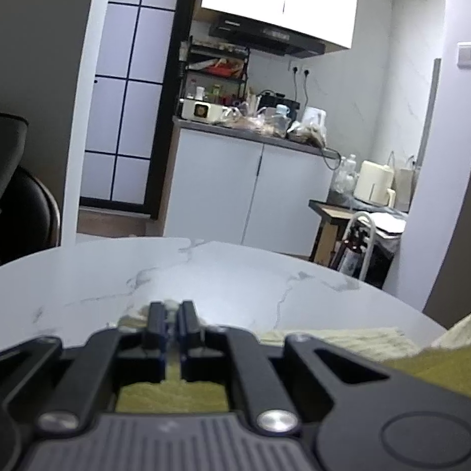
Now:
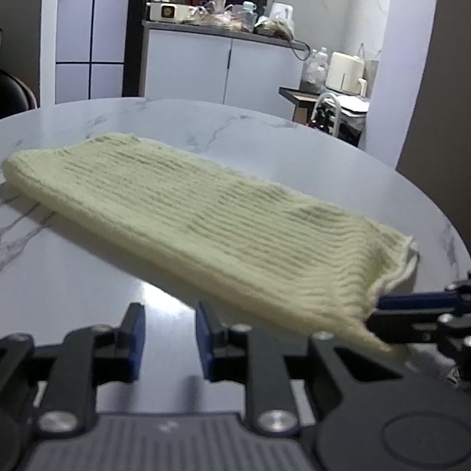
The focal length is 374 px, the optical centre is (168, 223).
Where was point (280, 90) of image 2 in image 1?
[310, 203]
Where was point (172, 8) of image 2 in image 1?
[205, 107]
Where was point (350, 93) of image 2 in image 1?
[378, 204]
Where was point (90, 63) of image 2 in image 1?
[116, 155]
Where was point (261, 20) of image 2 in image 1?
[294, 126]
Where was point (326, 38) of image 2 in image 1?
[356, 143]
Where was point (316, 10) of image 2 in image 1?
[347, 114]
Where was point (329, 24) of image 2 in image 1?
[359, 129]
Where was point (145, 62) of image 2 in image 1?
[174, 162]
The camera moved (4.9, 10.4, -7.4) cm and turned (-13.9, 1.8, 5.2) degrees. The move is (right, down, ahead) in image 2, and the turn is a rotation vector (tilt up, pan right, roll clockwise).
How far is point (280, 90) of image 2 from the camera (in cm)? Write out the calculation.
Same point in image 1: (310, 203)
Lens distortion: too large to triangulate
Depth ≈ 179.2 cm
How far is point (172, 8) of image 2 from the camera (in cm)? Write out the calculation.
Same point in image 1: (205, 107)
Lens distortion: too large to triangulate
Depth ≈ 189.1 cm
